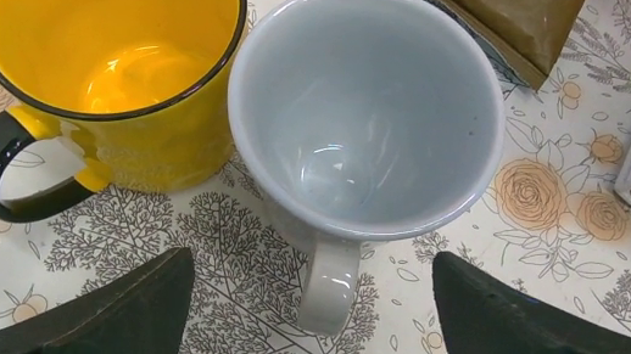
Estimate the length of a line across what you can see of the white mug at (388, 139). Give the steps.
Real span: about 8.1 cm
Edge pixels: (256, 185), (502, 100)
Span in pixels = sqrt((502 - 256)^2 + (185 - 100)^2) = 260 px
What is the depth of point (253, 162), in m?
0.135
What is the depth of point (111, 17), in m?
0.209
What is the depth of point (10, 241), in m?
0.213
